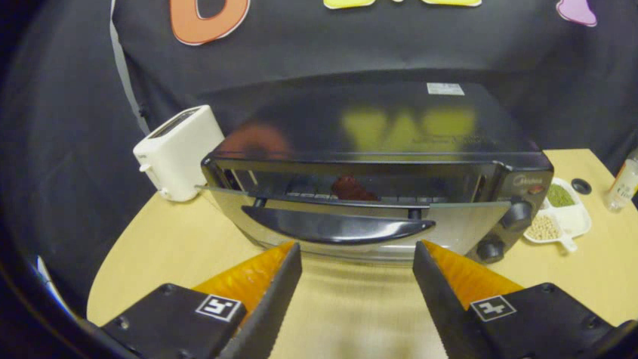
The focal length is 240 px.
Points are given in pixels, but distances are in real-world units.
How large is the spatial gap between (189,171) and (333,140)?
0.397 m

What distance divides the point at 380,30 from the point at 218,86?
1.455 ft

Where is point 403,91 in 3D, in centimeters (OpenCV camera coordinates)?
(11.3, -13.8, 29.8)

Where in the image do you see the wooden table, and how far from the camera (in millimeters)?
(173, 254), 373 millimeters

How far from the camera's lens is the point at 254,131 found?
10.36 inches

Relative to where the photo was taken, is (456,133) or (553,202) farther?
(553,202)

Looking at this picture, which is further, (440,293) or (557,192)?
(557,192)

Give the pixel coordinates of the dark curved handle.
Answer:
[339, 225]

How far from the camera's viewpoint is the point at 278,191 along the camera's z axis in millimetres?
346

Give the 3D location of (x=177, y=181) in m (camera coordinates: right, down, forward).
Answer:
(-0.304, 0.014, 0.455)

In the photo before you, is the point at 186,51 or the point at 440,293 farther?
the point at 186,51

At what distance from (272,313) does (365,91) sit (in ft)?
1.059

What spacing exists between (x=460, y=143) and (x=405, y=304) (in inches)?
8.73

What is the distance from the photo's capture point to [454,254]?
0.117 meters

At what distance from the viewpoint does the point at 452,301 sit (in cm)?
7.8

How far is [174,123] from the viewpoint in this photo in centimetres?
48.9

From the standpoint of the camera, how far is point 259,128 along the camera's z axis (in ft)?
0.874

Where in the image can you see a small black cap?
(581,187)

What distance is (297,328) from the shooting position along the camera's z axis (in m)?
0.241

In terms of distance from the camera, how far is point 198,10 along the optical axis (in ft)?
1.430

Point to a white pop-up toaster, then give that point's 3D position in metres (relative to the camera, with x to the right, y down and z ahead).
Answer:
[179, 152], at (-0.296, -0.053, 0.444)

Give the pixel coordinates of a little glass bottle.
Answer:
(630,171)
